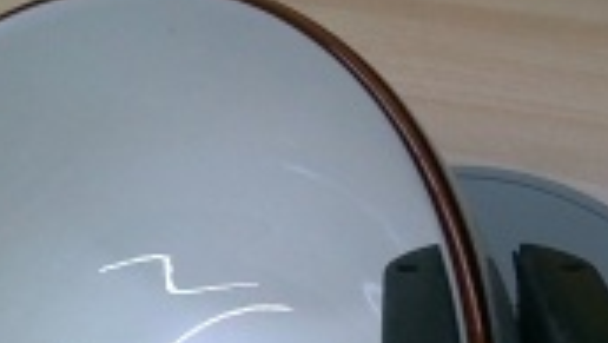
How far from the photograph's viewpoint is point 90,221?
0.163 m

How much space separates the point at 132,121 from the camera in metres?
0.147

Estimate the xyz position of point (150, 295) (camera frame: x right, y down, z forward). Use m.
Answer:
(-0.032, 0.027, 0.169)

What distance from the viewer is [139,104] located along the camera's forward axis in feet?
0.471

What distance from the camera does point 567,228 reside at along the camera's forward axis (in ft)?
0.660

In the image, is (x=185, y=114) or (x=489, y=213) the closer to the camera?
(x=185, y=114)

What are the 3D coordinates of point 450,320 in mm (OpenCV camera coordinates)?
(16, 16, 81)

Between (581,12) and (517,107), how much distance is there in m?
0.038

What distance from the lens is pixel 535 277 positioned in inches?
3.63

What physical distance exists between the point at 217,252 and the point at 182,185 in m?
0.017

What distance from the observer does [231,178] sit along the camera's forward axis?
150mm

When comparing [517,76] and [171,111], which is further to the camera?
[517,76]

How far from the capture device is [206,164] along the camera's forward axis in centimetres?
15.0

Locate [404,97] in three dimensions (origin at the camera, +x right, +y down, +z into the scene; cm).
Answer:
(3.1, -2.2, 23.7)

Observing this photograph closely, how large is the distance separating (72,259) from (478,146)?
0.383 ft

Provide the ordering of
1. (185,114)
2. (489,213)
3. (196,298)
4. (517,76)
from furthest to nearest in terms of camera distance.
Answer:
(517,76)
(489,213)
(196,298)
(185,114)

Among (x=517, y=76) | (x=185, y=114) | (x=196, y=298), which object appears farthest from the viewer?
(x=517, y=76)

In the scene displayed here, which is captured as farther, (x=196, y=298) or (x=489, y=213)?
(x=489, y=213)

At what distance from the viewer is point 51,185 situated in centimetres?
15.8

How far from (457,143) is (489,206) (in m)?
0.025

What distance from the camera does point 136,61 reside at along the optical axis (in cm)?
13.5

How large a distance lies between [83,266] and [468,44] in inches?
5.29
